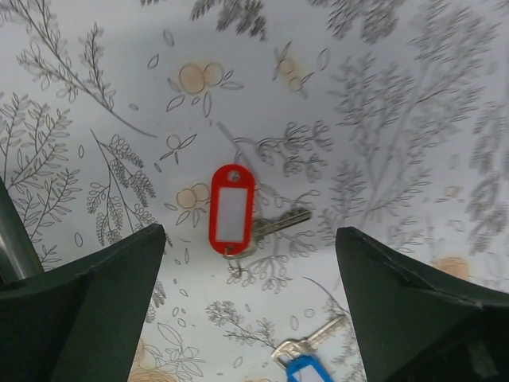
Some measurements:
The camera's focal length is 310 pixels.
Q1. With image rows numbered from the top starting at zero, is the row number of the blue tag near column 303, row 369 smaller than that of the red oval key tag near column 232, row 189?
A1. no

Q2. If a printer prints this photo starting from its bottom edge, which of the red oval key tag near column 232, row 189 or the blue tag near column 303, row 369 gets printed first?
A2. the blue tag

